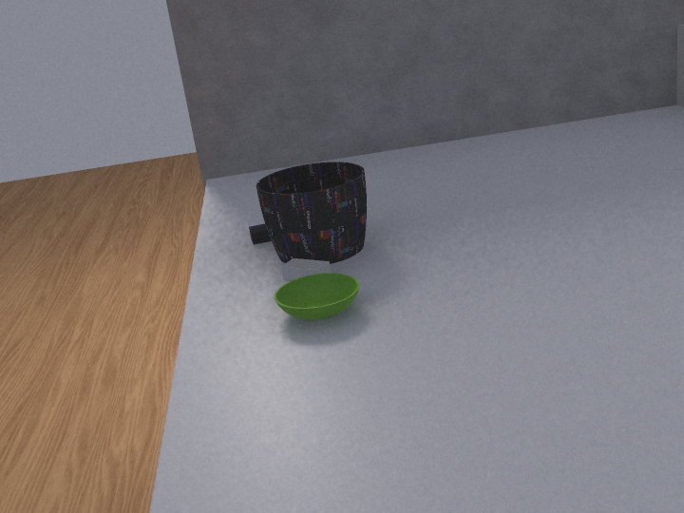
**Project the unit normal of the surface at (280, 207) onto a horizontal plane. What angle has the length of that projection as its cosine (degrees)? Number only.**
2

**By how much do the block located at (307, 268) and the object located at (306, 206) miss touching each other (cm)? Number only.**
1.4

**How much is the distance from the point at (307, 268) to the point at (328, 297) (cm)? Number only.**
8.2

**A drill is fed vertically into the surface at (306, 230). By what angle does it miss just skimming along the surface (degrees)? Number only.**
7

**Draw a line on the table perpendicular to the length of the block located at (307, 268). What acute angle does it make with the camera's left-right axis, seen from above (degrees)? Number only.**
57

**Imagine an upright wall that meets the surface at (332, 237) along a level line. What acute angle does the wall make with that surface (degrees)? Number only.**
10

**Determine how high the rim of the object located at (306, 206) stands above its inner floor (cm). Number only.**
11.3

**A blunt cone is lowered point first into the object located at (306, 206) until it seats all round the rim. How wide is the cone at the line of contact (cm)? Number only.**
15.9

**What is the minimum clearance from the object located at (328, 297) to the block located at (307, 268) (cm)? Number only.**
3.8

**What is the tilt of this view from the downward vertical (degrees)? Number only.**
69

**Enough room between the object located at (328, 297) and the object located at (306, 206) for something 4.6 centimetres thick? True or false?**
True.

